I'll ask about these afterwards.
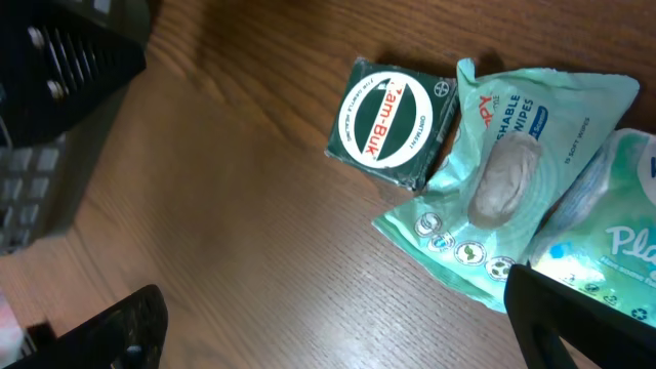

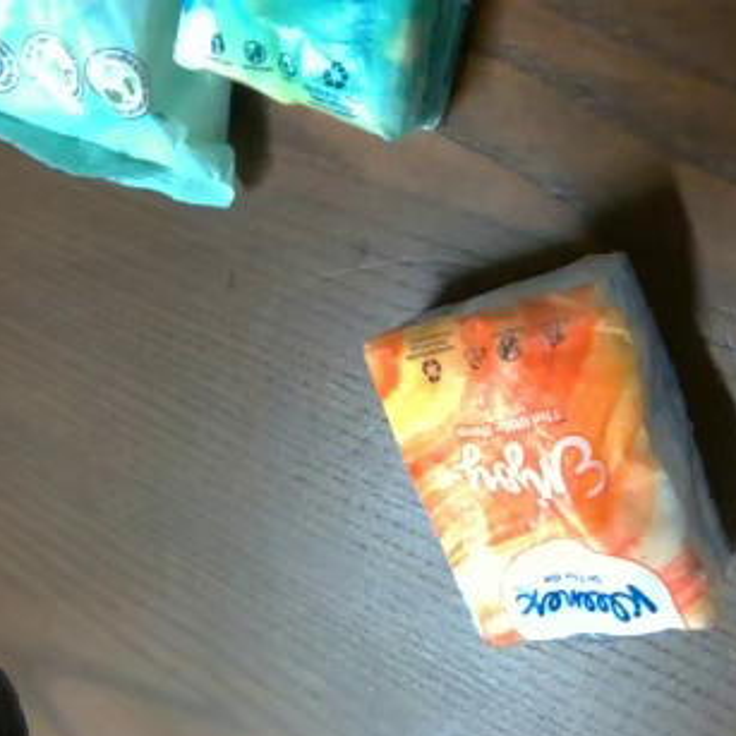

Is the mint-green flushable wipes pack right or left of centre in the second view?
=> Left
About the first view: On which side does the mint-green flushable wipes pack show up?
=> Right
